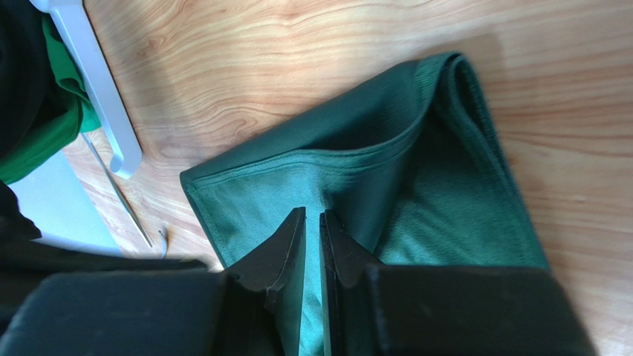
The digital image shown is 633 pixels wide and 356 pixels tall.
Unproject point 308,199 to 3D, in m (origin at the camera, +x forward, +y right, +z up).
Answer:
(0.176, -0.002, -0.013)

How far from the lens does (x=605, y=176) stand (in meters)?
0.09

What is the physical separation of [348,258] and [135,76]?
26.3 cm

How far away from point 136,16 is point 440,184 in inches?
8.98

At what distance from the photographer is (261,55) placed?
0.517 feet

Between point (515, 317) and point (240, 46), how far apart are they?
0.17m

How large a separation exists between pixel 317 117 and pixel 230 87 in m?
0.07

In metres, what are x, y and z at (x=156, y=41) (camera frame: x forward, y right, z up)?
(0.218, -0.107, 0.092)

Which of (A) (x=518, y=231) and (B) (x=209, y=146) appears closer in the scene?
(A) (x=518, y=231)

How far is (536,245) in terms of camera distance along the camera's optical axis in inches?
4.26

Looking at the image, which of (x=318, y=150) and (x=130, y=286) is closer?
(x=130, y=286)

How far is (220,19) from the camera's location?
0.543 feet

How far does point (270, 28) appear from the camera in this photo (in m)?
0.15

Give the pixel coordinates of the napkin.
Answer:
(446,215)

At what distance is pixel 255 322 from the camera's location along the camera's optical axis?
0.171 feet

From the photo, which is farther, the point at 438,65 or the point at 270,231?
the point at 270,231

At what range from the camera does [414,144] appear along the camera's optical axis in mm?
120

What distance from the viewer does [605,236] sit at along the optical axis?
97 mm
